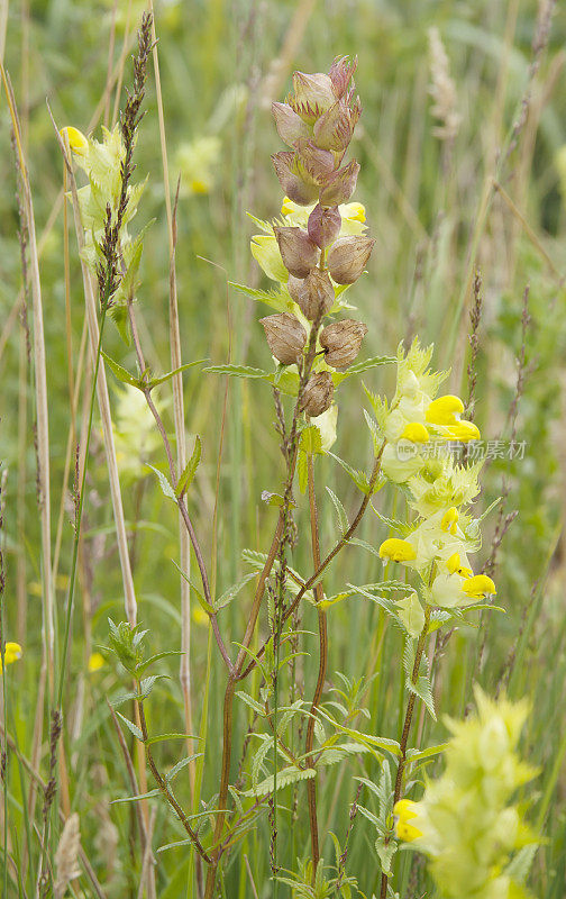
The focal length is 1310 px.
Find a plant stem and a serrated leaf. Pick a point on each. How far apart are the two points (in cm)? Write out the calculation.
Plant stem: pixel (319, 673), depth ≈ 35.2 cm
Serrated leaf: pixel (282, 780), depth ≈ 35.2 cm
Offset in the image plane ≈ 3.0 cm
Depth offset = 35.2 − 35.2 = 0.0 cm
Distance = √(offset in the image plane² + depth offset²) = √(3.0² + 0.0²) = 3.0 cm
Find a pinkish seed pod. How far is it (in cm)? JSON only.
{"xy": [294, 178], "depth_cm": 33.3}
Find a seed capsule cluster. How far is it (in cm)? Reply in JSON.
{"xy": [322, 238], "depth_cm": 33.4}
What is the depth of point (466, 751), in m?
0.274
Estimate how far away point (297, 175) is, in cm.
33.3
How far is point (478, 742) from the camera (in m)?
0.274
